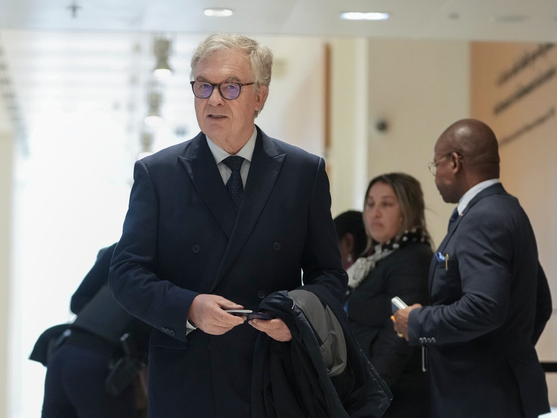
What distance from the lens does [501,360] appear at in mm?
5867

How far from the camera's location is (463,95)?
1590 cm

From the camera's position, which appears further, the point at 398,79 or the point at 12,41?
the point at 12,41

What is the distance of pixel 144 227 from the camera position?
437cm

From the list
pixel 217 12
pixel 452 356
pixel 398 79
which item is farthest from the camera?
pixel 398 79

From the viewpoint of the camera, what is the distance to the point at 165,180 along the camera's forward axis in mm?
4477

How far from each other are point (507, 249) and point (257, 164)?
1535 mm

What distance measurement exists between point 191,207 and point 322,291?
0.42m

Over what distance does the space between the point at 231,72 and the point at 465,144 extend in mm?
2088

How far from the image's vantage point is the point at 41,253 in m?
36.3

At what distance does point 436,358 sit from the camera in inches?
241

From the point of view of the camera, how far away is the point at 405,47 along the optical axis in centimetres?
1605

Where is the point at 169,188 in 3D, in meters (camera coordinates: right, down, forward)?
(-0.29, -0.05, 4.46)

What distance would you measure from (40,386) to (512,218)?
2501 cm

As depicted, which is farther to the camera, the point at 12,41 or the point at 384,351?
the point at 12,41

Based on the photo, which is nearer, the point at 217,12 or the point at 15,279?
the point at 217,12

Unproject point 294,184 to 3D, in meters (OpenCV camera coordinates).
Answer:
(0.04, -0.07, 4.57)

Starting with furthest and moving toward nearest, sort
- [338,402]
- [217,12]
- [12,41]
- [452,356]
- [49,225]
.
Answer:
[49,225] > [12,41] > [217,12] > [452,356] > [338,402]

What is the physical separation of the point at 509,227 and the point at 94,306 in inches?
82.3

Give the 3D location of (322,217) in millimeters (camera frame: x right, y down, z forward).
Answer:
(121, 23, 4586)

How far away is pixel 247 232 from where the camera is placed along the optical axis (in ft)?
14.3

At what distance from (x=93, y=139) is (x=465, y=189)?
90.2 ft

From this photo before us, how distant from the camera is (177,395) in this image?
4352 millimetres
